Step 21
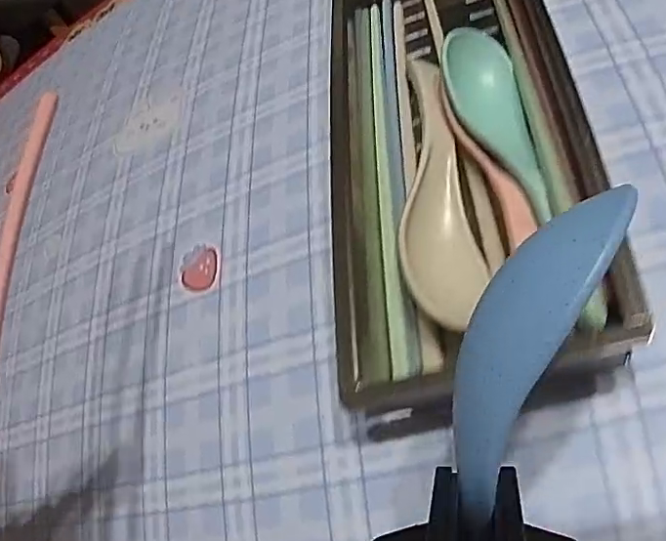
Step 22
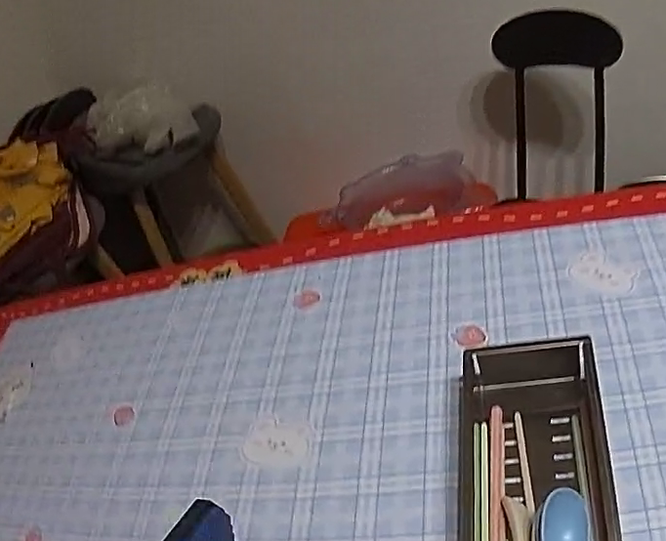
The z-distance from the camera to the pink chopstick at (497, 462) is 0.395 m.
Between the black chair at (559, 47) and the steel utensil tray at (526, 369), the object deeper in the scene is the black chair.
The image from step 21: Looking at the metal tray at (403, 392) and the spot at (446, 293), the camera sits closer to the metal tray at (403, 392).
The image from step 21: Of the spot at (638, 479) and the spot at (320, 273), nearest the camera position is the spot at (638, 479).
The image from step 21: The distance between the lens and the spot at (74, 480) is 0.294 m.
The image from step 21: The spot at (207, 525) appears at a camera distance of 0.239 m.
